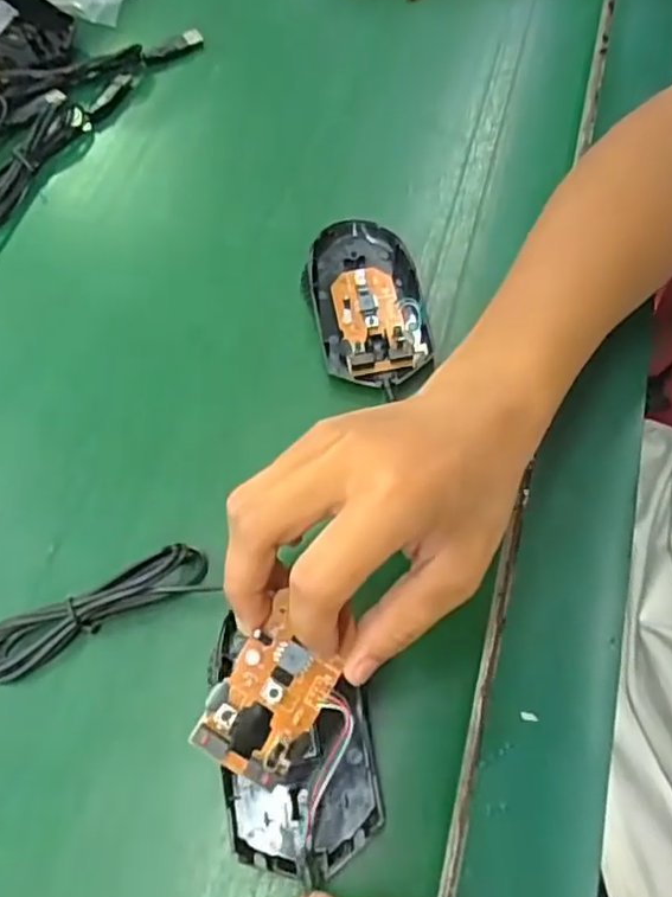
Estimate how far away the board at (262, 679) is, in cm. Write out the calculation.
Opposite edges: (286, 590), (191, 742)
True size ≈ 6.5 cm
Apparent size = √((286 - 191)² + (742 - 590)²) = 179 px
Focal length ≈ 730 px
Depth = focal length × true size / apparent size = 730 × 6.5 / 179 = 26.5 cm
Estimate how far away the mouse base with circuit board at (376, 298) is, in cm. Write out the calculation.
Opposite edges: (341, 221), (393, 398)
True size ≈ 10.6 cm
Apparent size = √((393 - 341)² + (398 - 221)²) = 184 px
Depth = focal length × true size / apparent size = 730 × 10.6 / 184 = 42.1 cm
